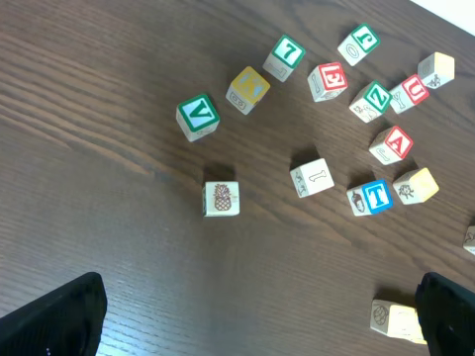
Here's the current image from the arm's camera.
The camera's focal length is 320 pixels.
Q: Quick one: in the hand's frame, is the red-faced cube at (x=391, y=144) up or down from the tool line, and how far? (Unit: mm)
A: 50 millimetres down
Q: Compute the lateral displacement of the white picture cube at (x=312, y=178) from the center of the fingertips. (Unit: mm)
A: 53 millimetres to the right
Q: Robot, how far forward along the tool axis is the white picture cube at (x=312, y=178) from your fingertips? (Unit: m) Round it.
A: 0.22 metres
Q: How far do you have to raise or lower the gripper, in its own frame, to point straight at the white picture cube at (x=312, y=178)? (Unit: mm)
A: 68 millimetres down
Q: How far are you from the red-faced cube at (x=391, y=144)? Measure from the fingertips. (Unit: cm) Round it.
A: 30 centimetres
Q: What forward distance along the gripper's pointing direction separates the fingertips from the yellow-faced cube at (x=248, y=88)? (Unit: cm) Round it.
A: 25 centimetres
